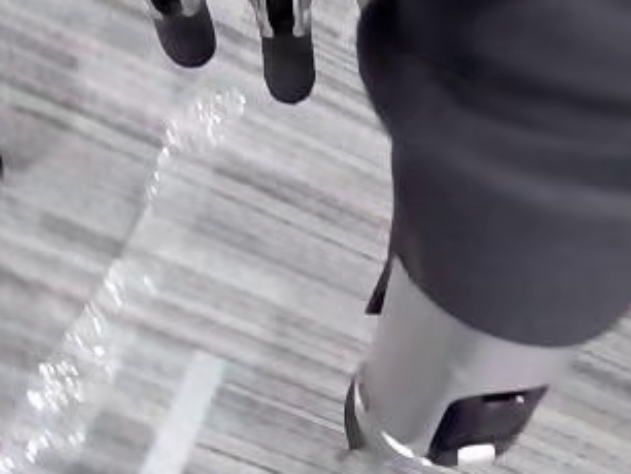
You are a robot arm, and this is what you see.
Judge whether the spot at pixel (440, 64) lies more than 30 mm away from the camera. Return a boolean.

True

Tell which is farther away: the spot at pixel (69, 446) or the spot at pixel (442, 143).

The spot at pixel (69, 446) is farther.

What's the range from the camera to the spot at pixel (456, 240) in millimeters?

Depth: 95 mm.

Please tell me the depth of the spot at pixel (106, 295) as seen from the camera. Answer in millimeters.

It's roughly 539 mm from the lens.

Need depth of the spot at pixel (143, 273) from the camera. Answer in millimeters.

Approximately 545 mm.

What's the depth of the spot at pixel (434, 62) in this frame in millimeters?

Estimated at 76 mm.

